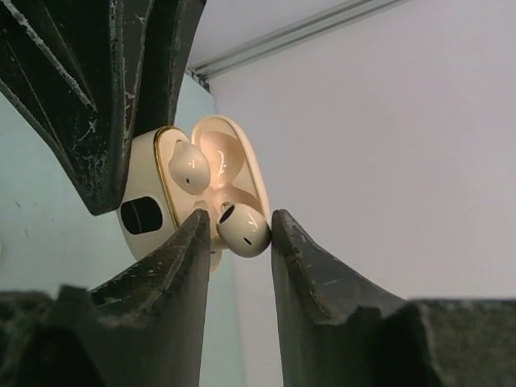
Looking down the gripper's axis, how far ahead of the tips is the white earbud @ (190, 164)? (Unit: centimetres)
Approximately 1.2 cm.
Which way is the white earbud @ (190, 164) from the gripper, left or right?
Left.
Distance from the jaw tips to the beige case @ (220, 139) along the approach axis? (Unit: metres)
Approximately 0.029 m.
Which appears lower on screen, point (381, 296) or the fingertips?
Point (381, 296).
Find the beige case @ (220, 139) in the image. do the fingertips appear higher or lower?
Lower.
